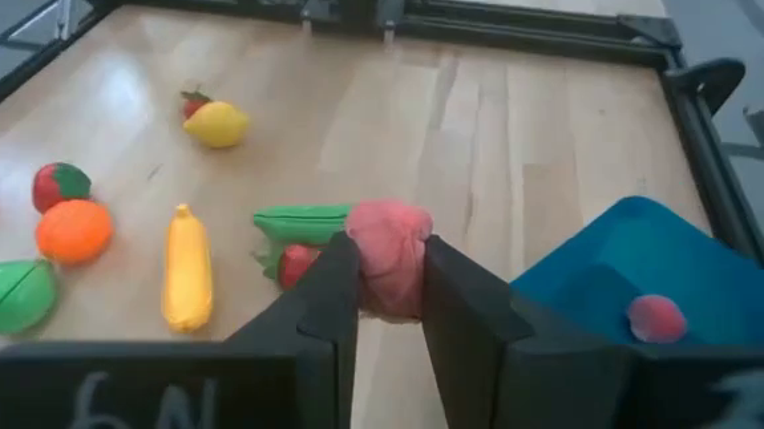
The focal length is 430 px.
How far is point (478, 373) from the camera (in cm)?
6.9
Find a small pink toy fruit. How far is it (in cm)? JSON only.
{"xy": [387, 255], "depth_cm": 9.7}
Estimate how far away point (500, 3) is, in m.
0.591
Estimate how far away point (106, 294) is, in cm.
32.7
